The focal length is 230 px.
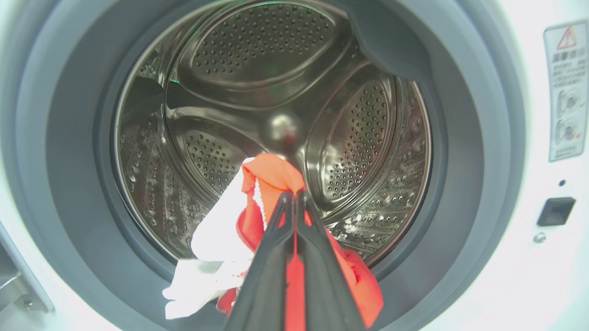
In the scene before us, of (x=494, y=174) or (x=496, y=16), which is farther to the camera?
(x=494, y=174)

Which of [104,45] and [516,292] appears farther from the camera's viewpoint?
[516,292]

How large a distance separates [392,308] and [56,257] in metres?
0.263

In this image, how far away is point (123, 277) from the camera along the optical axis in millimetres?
188

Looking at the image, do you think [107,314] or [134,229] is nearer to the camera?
[107,314]

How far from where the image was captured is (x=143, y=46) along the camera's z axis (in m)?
0.145

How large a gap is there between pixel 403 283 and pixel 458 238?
0.243 ft

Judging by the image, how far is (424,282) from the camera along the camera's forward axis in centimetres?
17.4

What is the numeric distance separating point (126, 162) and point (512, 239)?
32.8 centimetres

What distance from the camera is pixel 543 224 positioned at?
0.133 metres

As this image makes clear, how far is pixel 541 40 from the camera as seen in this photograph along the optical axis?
0.314 feet

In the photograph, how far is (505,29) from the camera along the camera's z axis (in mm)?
95

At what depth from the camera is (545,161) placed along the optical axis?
0.388ft

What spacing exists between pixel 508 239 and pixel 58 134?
11.41 inches

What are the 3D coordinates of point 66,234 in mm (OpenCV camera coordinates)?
(-163, 52, 151)

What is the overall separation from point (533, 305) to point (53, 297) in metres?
0.363

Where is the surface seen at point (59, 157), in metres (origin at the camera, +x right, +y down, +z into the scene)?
(-0.152, -0.002, 0.137)

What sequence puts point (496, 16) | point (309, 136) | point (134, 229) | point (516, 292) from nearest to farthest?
point (496, 16) < point (516, 292) < point (134, 229) < point (309, 136)

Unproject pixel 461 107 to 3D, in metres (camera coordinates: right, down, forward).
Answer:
(0.084, -0.027, 0.111)

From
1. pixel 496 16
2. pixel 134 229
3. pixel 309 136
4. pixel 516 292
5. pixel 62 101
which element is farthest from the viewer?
pixel 309 136

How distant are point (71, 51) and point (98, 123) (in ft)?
0.278

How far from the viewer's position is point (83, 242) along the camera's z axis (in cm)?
16.4

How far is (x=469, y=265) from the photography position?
14.4 cm
